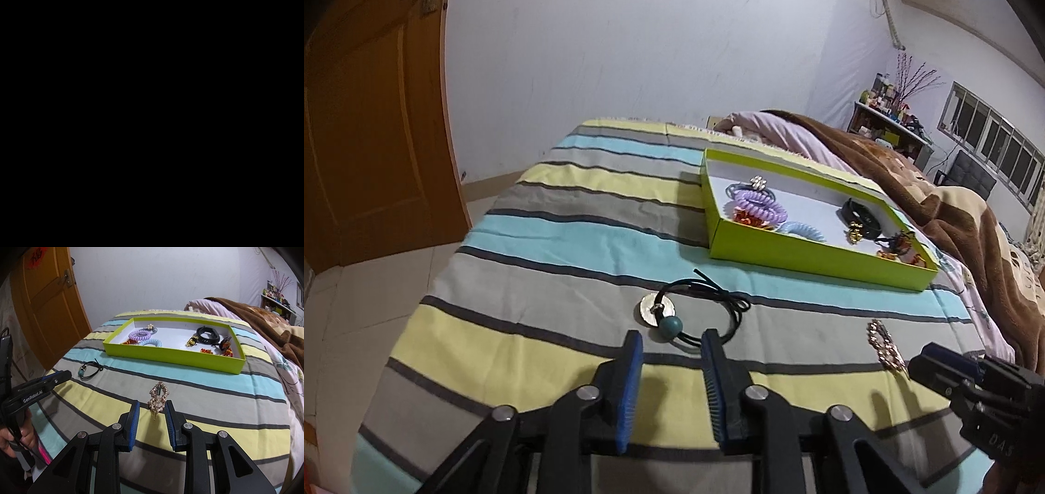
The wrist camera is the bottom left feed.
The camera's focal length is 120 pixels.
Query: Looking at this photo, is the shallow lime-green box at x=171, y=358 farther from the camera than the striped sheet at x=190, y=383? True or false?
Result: true
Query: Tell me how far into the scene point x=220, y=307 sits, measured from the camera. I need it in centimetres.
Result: Roughly 45.9 centimetres.
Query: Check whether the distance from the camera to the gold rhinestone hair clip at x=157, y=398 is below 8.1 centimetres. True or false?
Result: false
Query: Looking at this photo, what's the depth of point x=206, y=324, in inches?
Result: Depth: 10.2 inches.
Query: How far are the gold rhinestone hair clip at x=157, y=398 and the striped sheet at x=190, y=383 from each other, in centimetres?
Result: About 5.4 centimetres apart.
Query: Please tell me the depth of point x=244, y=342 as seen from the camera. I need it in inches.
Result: Looks like 8.8 inches.
